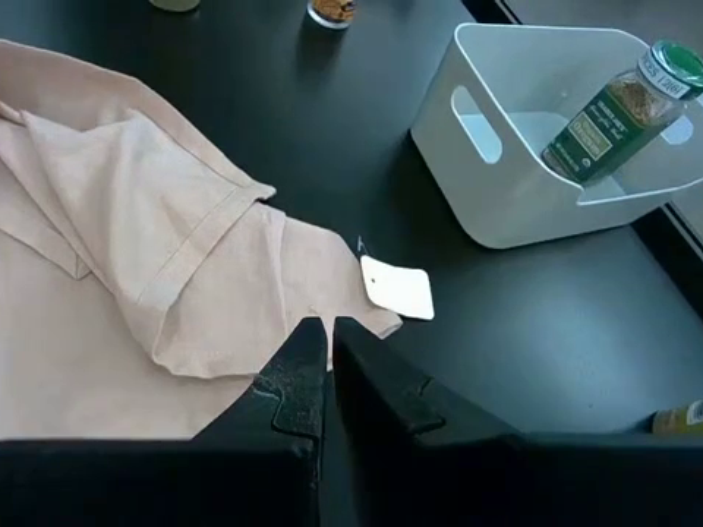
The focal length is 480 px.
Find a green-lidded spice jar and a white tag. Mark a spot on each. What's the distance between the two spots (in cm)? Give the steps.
Green-lidded spice jar: pixel (637, 104), depth ≈ 31.8 cm
White tag: pixel (397, 284), depth ≈ 29.1 cm
Offset in the image plane ≈ 20.7 cm
Depth offset = 31.8 - 29.1 = 2.7 cm
Distance = sqrt(offset in the image plane^2 + depth offset^2) = sqrt(20.7^2 + 2.7^2) = 20.9 cm
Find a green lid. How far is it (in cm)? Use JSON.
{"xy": [677, 70], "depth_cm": 29.6}
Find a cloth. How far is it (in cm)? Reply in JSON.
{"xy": [110, 284], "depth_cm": 21.2}
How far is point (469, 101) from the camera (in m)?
0.33
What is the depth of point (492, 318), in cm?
30.1
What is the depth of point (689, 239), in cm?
36.8
